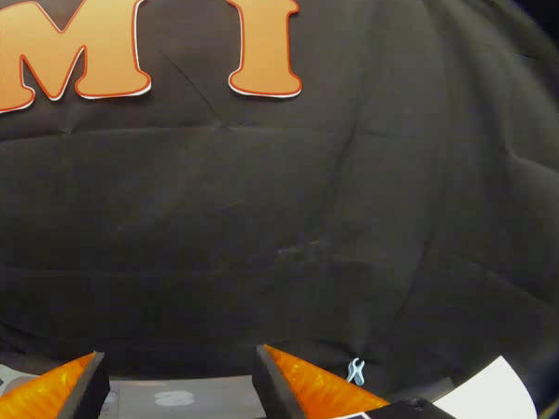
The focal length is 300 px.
the spot at x=222, y=229 z distance from camera:
704mm.
more remote of the spot at x=354, y=177 and the spot at x=45, y=181:
The spot at x=354, y=177.
depth of the spot at x=24, y=210:
528mm.
distance from the spot at x=24, y=210 to the spot at x=222, y=229:
498mm.
closest to lens, the spot at x=400, y=218 or the spot at x=138, y=99:
The spot at x=138, y=99.
the spot at x=366, y=38 range from camera:
646mm.
est. distance the spot at x=400, y=218 to the spot at x=366, y=38:
577mm.
the spot at x=138, y=99 → the spot at x=45, y=181 length:
307mm.
